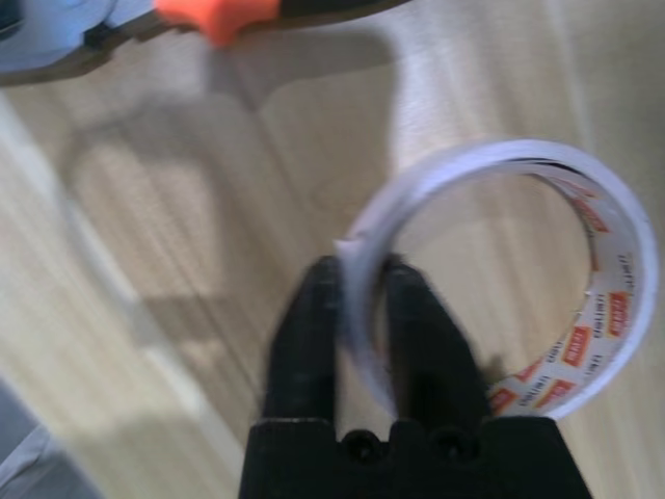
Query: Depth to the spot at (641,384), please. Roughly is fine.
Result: About 134 mm
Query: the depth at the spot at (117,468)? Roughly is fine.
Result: About 138 mm
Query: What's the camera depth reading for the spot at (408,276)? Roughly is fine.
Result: About 107 mm
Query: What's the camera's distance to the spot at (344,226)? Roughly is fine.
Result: About 115 mm
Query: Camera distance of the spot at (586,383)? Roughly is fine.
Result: About 121 mm
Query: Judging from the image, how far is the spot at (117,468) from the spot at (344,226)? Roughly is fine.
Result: About 113 mm
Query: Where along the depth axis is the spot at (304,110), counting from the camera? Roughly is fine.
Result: About 106 mm
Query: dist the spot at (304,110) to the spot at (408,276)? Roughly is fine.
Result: About 50 mm
